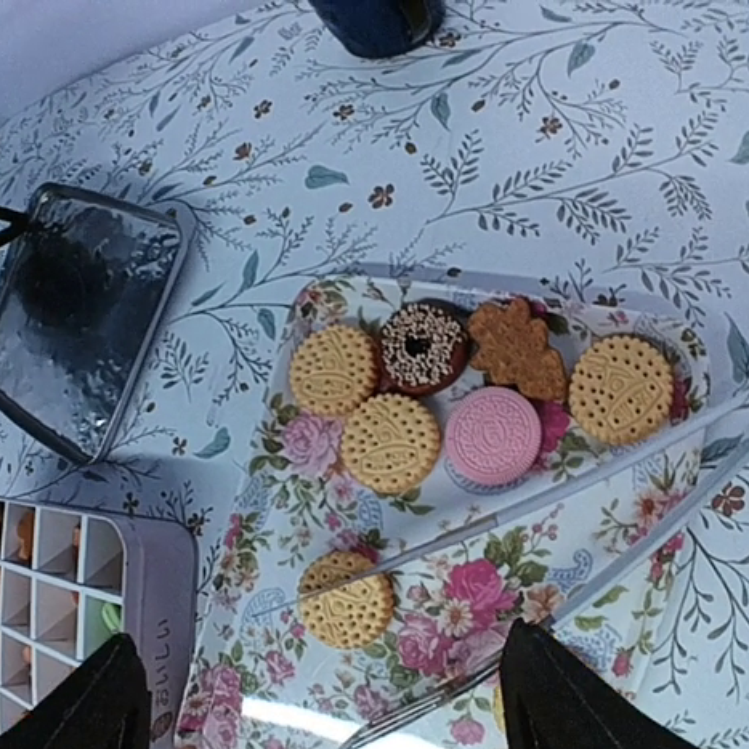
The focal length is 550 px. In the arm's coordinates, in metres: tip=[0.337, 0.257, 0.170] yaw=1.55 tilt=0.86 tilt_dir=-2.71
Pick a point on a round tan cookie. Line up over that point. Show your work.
Round tan cookie: pixel (392, 433)
Going straight down, the gripper lands at: (483, 591)
Gap right in the picture ≈ -0.036 m
Gap up in the picture ≈ 0.076 m
Picture right, in the arm's axes = (cos(yaw), sin(yaw)) = (cos(1.55), sin(1.55)) = (0.021, 1.000)
Picture up, in the arm's axes = (-sin(yaw), cos(yaw)) = (-1.000, 0.021)
Move = gap right * picture right + gap up * picture up = -0.036 * (0.021, 1.000) + 0.076 * (-1.000, 0.021) = (-0.077, -0.034) m
Target = tip + move = (0.337, 0.257) + (-0.077, -0.034) = (0.260, 0.223) m
Length of the move = sqrt((-0.077)^2 + (-0.034)^2) = 0.084 m
Lined up already (within 0.02 m)? 0.084 >= 0.02, so no
